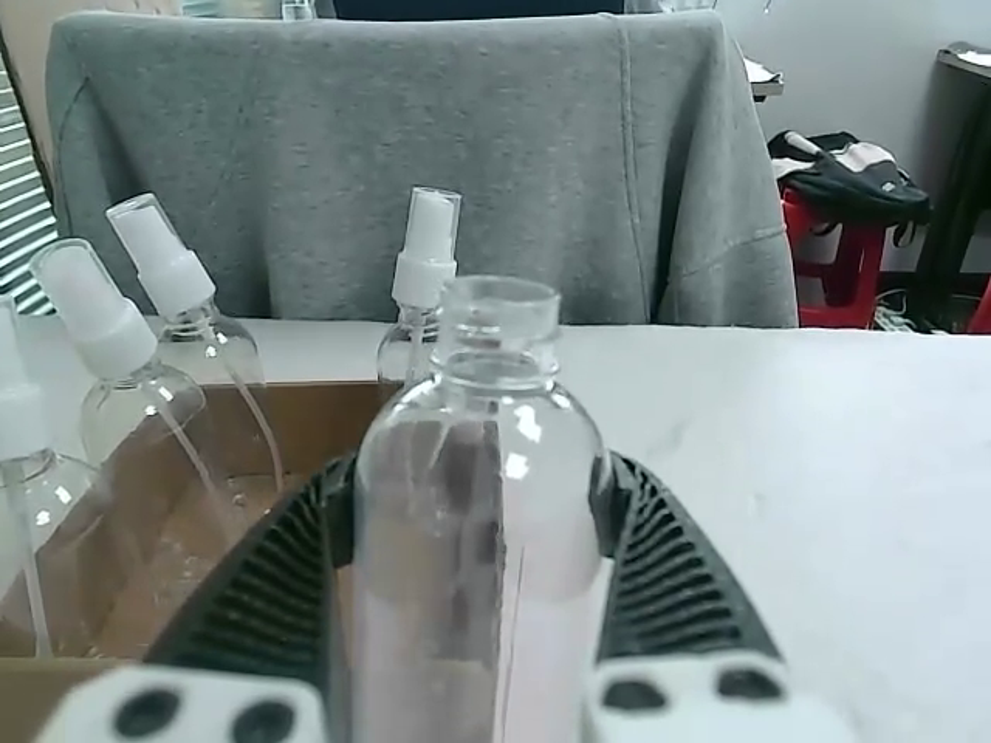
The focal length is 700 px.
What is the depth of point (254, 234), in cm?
52.7
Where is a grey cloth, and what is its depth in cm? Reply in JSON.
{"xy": [466, 155], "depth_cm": 47.2}
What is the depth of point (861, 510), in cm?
33.5
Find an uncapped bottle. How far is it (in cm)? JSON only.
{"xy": [482, 513], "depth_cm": 11.7}
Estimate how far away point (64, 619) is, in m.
0.24
